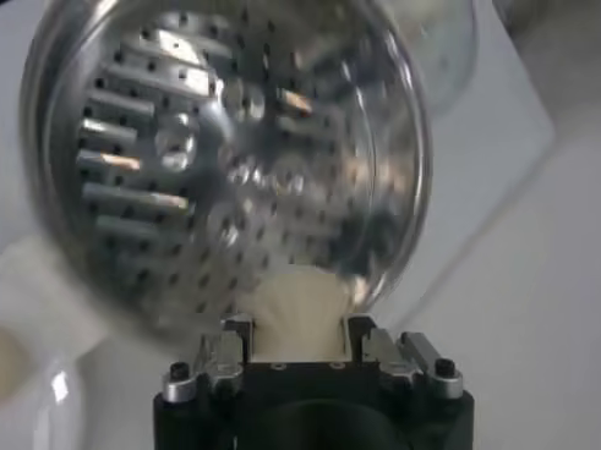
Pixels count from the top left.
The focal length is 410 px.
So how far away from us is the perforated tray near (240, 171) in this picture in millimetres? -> 354 millimetres
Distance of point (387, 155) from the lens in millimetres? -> 379 millimetres
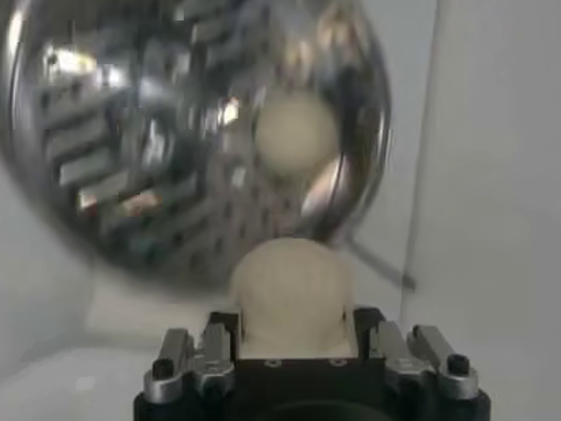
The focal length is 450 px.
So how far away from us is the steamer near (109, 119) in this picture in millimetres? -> 360 millimetres
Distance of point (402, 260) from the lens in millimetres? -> 591 millimetres
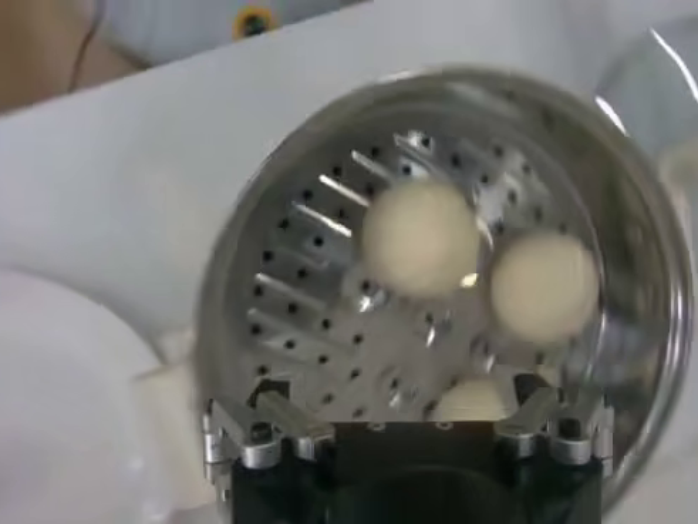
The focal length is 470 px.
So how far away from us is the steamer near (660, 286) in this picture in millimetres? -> 293 millimetres
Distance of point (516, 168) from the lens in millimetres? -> 326 millimetres
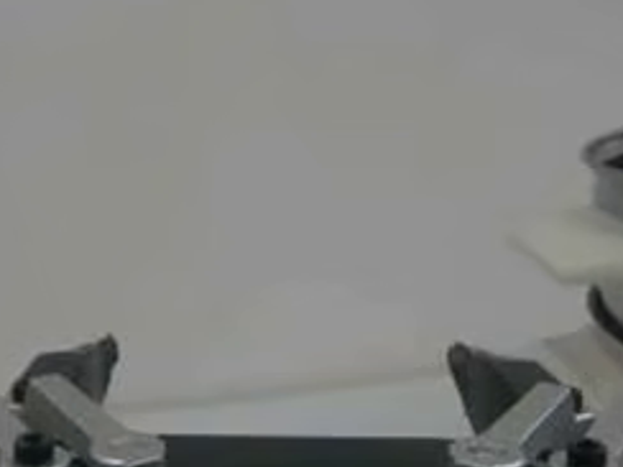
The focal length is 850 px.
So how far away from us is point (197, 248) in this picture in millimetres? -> 675 millimetres
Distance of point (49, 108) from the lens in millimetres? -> 642 millimetres
